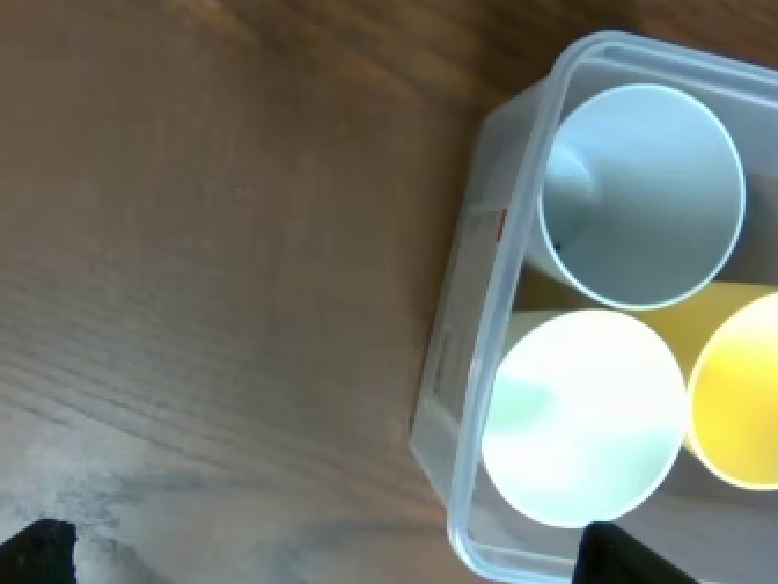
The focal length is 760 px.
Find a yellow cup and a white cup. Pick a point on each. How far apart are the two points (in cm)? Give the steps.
Yellow cup: at (774, 344), depth: about 28.1 cm
White cup: at (589, 409), depth: about 26.6 cm
Difference in the image plane: about 7.9 cm
Depth difference = 28.1 - 26.6 = 1.5 cm
Total distance = sqrt(difference in the image plane^2 + depth difference^2) = sqrt(7.9^2 + 1.5^2) = 8.0 cm
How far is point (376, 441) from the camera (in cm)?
34.5
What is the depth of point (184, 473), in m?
0.33
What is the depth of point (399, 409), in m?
0.34
